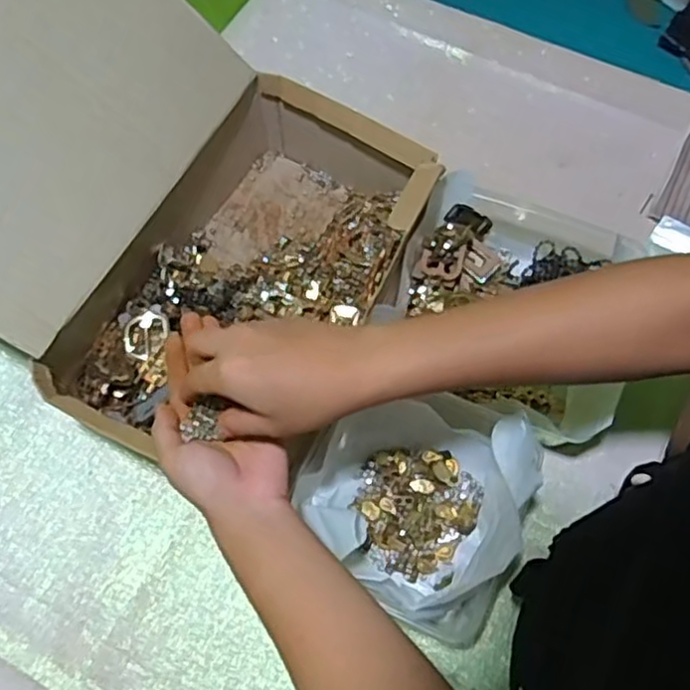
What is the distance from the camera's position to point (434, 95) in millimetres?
737

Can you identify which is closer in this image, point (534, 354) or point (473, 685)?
point (534, 354)

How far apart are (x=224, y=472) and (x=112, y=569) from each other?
194 millimetres

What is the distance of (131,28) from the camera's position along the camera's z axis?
0.572 m

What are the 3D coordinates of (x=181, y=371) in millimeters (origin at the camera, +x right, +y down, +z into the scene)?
(-110, 17, 471)

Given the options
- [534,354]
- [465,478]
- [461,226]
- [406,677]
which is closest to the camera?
[406,677]

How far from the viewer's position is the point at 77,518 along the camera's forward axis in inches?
22.75

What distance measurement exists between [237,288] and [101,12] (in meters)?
0.250

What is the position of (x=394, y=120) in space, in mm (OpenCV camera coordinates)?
(55, -246, 741)

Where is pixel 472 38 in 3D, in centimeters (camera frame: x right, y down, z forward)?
(14.4, -34.4, 75.1)

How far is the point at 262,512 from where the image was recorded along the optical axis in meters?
0.425

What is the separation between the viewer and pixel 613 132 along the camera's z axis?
70.0cm

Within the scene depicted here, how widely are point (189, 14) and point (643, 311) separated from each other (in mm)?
455

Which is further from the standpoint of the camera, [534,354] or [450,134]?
[450,134]

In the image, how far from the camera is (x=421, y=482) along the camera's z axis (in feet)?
1.849

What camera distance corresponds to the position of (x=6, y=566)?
569mm

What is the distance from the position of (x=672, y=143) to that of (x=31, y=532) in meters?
0.703

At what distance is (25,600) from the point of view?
1.832ft

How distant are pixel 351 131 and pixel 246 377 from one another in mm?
302

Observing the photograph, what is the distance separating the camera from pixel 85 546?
0.570 meters

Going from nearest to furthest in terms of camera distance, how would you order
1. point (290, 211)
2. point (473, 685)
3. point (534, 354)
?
point (534, 354) → point (473, 685) → point (290, 211)

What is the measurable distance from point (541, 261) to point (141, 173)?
0.364m

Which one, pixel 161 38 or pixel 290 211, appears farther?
pixel 290 211
